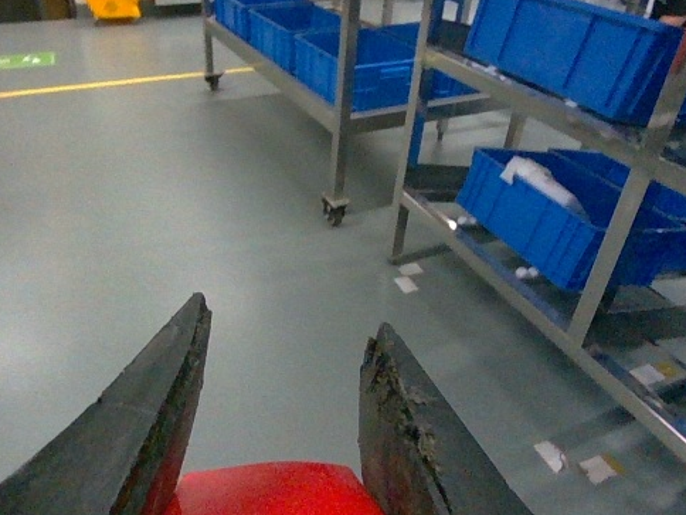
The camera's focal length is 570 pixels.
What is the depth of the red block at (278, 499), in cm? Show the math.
Physical size ~ 2.7 cm
Opposite edges: (173, 499), (372, 499)
Size in pixels = 372 - 173 = 199 px
Depth = focal length * physical size / size in pixels = 570 * 2.7 / 199 = 7.7 cm
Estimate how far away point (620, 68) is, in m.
1.001
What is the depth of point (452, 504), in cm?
6.3
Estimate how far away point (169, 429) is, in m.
0.077
